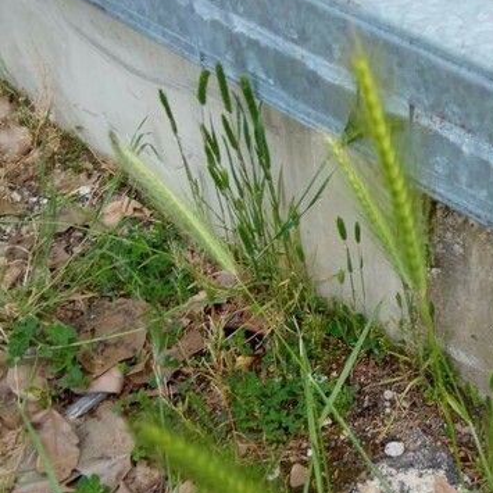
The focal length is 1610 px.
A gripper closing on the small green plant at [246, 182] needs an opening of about 11cm.
